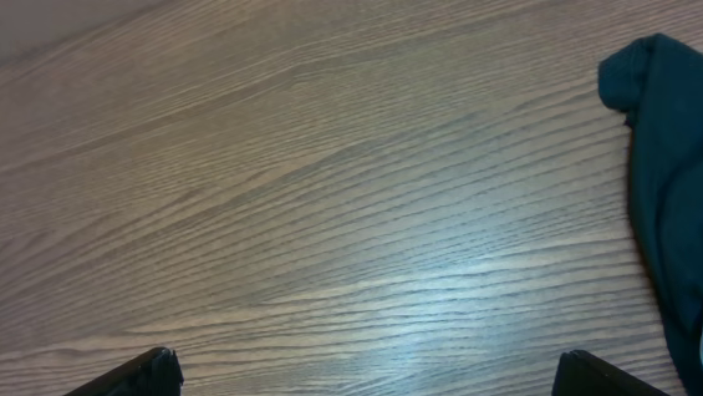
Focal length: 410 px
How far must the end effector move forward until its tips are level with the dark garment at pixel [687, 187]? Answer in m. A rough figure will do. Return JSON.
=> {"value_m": 0.17}
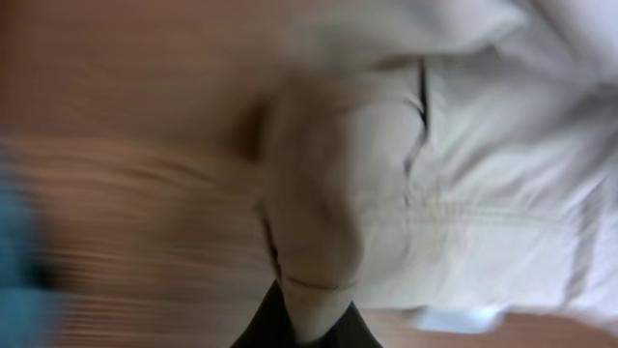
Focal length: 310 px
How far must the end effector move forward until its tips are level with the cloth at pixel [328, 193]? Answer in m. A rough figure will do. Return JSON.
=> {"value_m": 0.06}
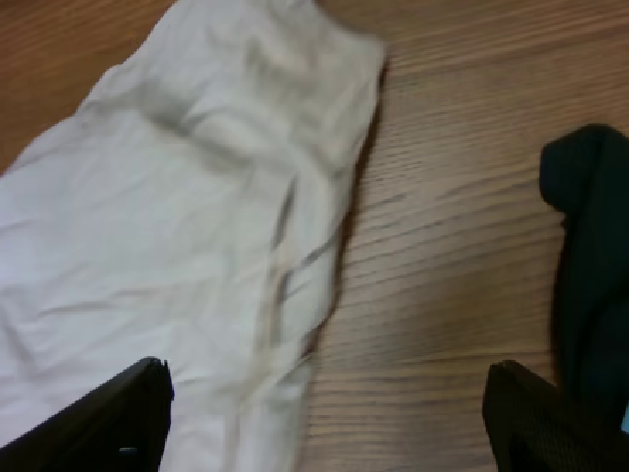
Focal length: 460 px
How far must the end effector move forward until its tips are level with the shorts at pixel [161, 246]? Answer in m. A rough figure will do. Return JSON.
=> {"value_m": 0.24}
